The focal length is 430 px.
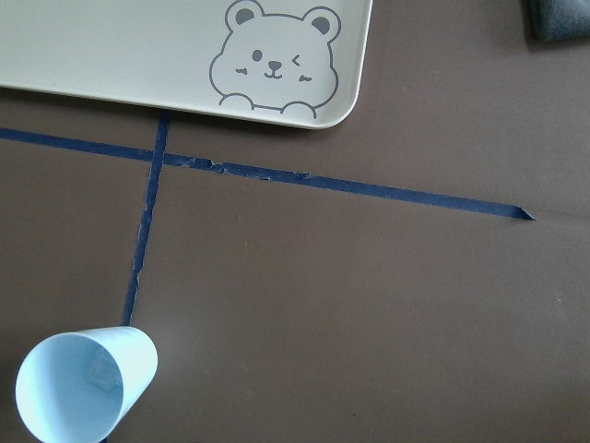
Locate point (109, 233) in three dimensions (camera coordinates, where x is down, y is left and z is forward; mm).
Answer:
(12, 164, 373)

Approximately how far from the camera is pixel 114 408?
0.328 meters

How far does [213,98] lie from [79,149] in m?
0.129

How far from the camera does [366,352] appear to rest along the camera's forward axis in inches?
13.80

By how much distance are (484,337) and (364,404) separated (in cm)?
11.1

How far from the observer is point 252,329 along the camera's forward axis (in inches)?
14.12

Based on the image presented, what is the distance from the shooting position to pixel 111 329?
0.328 m

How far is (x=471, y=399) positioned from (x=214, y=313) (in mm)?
221

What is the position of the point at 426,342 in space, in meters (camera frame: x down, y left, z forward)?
(0.100, -0.106, 0.347)

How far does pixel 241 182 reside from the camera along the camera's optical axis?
14.47 inches

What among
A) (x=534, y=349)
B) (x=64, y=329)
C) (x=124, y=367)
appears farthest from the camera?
(x=64, y=329)

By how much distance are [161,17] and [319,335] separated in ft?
1.025

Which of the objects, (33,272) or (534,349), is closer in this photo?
(534,349)

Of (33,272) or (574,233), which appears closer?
(574,233)

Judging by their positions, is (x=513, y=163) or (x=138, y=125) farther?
(x=138, y=125)

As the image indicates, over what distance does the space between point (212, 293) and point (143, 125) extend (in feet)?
0.526

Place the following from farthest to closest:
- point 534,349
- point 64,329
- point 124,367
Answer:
point 64,329 → point 534,349 → point 124,367

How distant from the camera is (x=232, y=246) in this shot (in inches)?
14.35

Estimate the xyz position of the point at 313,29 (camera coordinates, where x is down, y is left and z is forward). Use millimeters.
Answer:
(-166, -15, 371)

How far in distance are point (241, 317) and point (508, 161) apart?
0.846 ft

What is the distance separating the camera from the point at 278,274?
0.360 m

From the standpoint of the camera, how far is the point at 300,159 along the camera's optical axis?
36.5 centimetres

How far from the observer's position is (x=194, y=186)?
0.370 m
